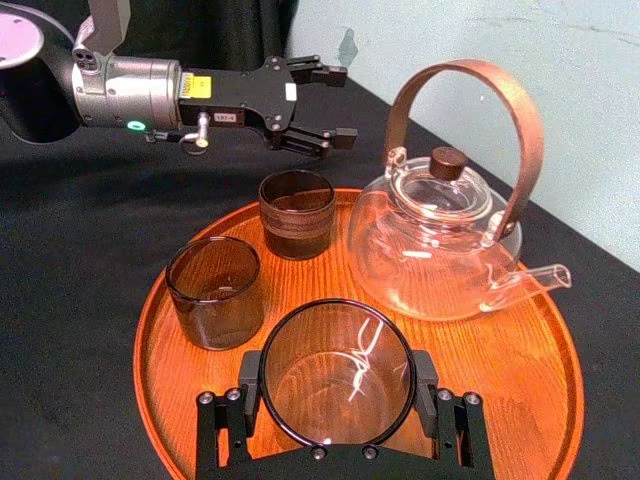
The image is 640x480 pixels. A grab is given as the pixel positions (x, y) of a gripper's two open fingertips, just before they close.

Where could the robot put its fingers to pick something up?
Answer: [[250, 217], [344, 215]]

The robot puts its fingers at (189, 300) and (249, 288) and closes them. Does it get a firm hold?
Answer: No

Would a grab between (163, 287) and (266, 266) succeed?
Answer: Yes

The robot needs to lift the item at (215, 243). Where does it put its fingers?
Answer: [[159, 308], [275, 281]]

